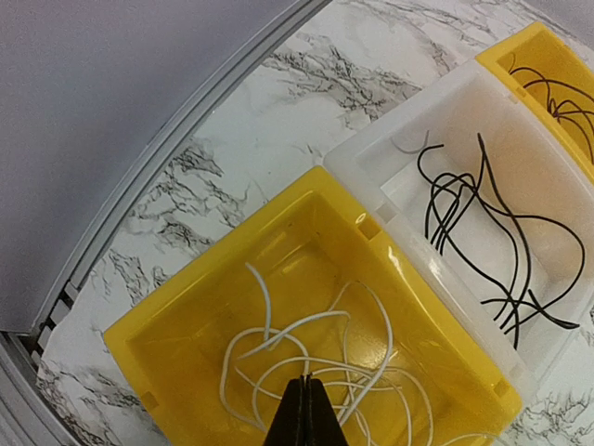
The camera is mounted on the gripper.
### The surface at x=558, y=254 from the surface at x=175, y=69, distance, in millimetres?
around 342 millimetres

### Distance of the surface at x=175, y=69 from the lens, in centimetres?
around 24.4 centimetres

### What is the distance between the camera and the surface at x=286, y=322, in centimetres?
around 18.1 centimetres

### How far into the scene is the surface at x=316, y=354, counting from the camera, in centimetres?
around 17.5 centimetres

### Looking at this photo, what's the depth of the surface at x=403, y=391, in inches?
around 6.6 inches

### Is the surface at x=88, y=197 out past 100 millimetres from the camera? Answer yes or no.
yes

